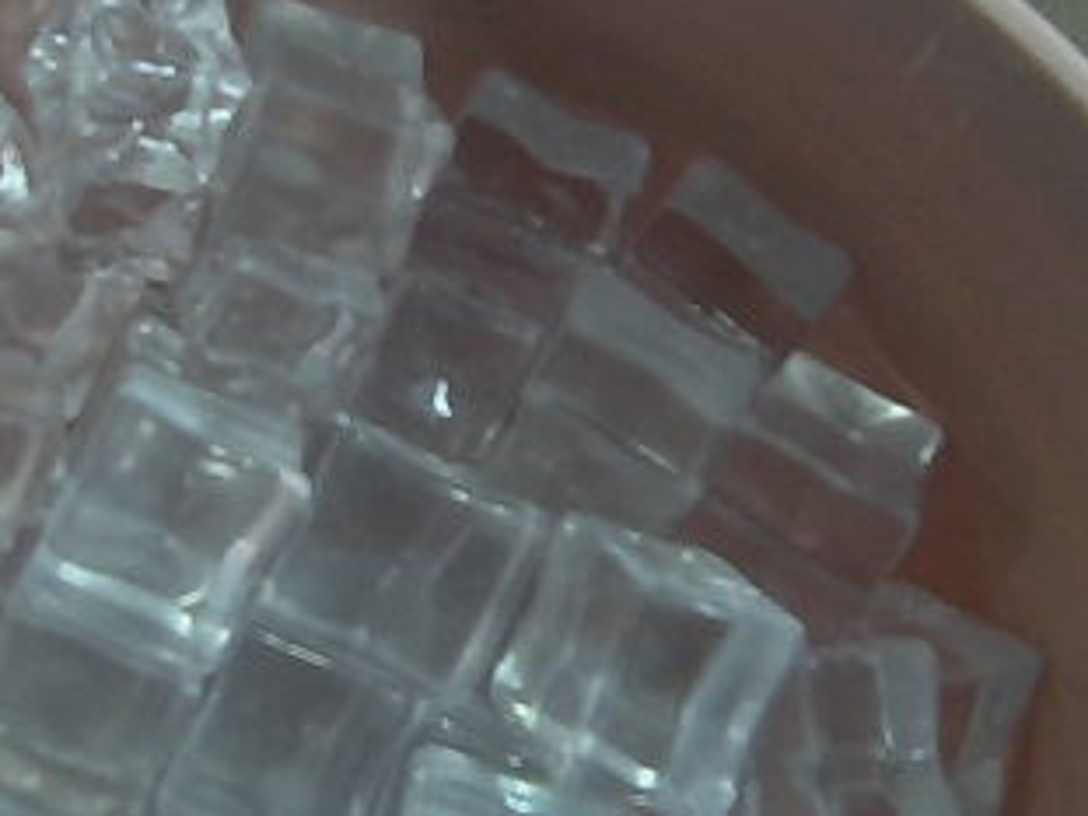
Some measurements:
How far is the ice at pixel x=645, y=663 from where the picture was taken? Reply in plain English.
The ice at pixel x=645, y=663 is at a depth of 6.9 in.

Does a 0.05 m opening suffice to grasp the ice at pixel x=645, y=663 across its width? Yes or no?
yes

